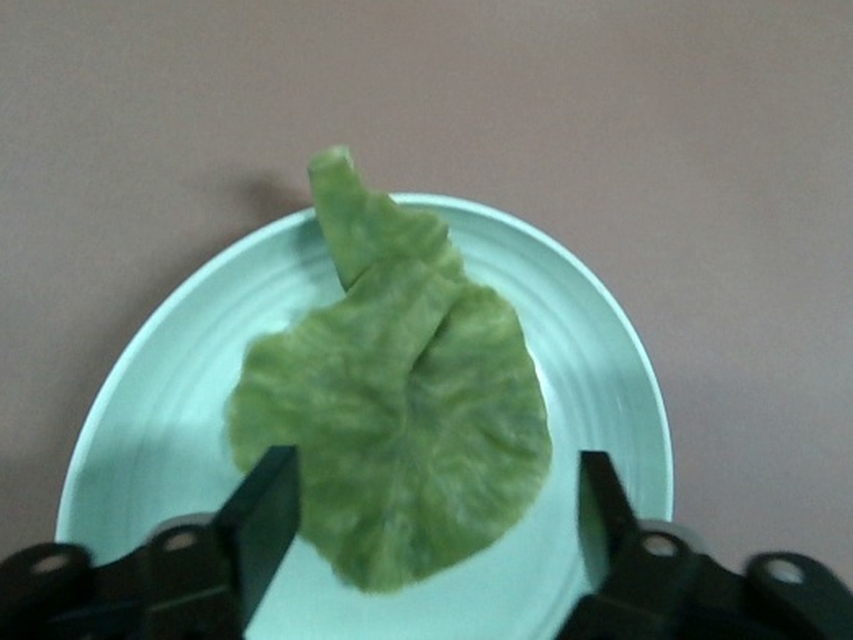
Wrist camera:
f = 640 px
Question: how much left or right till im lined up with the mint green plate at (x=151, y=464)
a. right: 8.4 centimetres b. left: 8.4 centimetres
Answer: b

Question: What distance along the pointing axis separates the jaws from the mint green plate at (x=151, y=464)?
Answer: 1.8 centimetres

